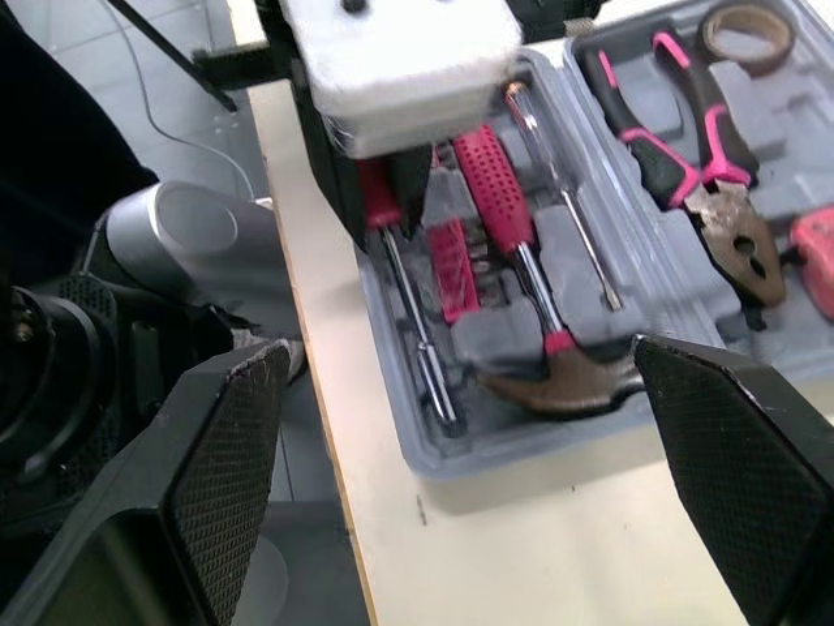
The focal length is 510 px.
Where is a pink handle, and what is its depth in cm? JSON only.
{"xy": [485, 166], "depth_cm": 24.4}
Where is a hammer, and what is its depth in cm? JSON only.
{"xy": [580, 385], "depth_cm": 19.8}
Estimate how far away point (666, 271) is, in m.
0.211
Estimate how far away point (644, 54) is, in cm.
26.4
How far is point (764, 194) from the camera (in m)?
0.220
